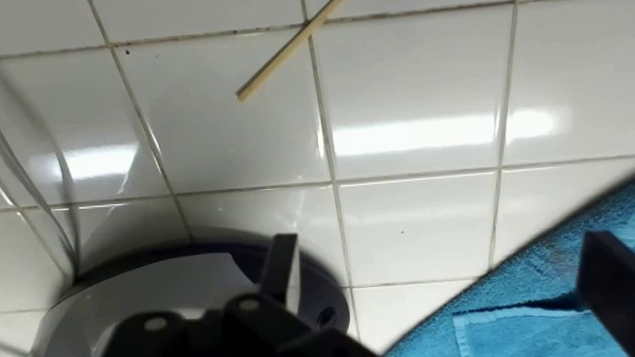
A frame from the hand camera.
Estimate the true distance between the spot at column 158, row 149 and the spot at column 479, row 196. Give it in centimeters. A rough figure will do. Somewhere around 22 cm.
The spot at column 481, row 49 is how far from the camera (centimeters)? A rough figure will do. I'd estimate 29 cm.
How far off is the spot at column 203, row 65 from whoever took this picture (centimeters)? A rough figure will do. Depth: 30 cm.
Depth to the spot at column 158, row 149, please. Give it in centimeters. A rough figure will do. That's 34 cm.
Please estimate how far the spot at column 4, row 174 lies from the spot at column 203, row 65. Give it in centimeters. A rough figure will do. ~17 cm
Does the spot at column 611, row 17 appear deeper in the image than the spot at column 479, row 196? no
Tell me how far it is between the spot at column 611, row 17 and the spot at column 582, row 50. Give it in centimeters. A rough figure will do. Estimated: 2 cm.
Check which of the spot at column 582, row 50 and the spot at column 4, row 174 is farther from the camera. My answer is the spot at column 4, row 174.
